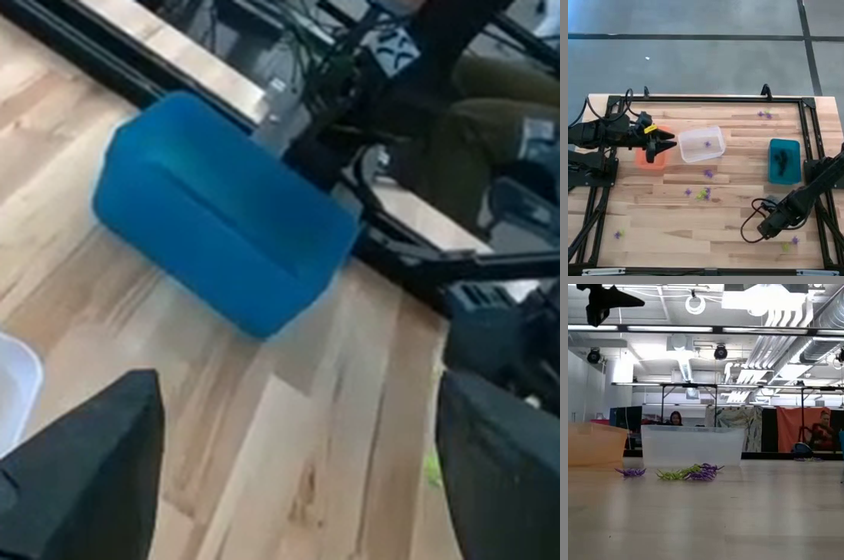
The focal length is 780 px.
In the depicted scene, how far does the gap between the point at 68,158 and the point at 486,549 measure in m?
0.554

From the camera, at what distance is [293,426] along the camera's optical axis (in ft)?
1.753

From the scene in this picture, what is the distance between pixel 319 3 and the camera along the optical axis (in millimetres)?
2972

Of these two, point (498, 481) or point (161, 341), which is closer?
point (498, 481)

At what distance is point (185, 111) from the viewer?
1.997 feet

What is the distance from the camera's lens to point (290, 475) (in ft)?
1.647

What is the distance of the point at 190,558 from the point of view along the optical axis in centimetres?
42.1

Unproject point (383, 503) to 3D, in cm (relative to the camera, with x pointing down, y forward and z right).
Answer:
(15.1, 53.1, 6.9)

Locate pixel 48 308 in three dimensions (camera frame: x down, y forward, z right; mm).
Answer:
(17, 486, -148)

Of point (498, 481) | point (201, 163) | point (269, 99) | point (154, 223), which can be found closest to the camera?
point (498, 481)

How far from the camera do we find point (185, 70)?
791mm

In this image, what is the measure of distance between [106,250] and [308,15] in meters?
2.506

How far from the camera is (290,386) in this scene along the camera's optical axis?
0.560 metres

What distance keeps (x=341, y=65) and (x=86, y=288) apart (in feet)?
0.952

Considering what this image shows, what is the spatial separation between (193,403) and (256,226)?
192mm

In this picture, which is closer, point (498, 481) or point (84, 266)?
point (498, 481)

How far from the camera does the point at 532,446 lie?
8.2cm

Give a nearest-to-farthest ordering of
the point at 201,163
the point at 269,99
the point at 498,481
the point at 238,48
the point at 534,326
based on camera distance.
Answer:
the point at 498,481, the point at 534,326, the point at 201,163, the point at 269,99, the point at 238,48

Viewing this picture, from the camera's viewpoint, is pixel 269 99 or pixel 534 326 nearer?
pixel 534 326

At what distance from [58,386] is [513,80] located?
1673 millimetres

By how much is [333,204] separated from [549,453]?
1.815 feet

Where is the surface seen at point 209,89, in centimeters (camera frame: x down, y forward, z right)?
(-19.6, 79.4, -7.4)

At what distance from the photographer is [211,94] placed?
0.760 m
